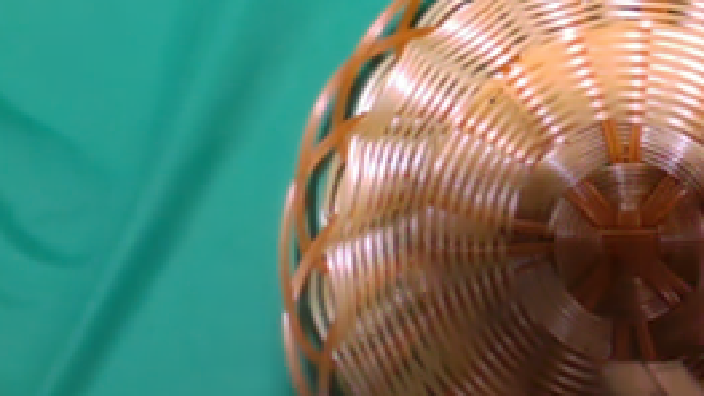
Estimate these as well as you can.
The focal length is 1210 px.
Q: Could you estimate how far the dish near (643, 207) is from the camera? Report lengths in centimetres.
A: roughly 38 centimetres
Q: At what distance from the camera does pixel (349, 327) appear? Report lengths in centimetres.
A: roughly 37 centimetres
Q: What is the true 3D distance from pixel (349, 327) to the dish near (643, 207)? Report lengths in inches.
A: roughly 4 inches
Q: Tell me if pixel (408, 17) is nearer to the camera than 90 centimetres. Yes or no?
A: yes
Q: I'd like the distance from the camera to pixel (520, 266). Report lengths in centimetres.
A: roughly 38 centimetres
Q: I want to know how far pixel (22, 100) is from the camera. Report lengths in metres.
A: roughly 0.39 metres
